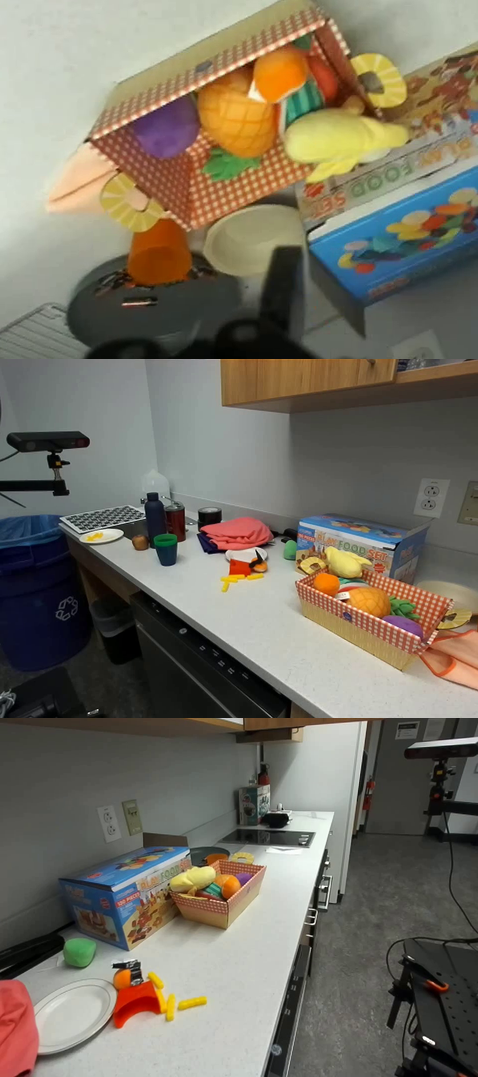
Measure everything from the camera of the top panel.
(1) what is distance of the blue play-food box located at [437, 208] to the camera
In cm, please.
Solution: 69.1 cm
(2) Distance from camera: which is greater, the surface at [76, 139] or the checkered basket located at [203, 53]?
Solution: the surface at [76, 139]
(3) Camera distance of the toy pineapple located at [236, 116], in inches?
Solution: 26.6 in
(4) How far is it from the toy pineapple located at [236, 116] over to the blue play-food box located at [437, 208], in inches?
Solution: 9.5 in
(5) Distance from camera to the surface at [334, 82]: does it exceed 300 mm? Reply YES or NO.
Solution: YES
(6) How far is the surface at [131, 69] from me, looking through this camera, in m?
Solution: 0.720 m
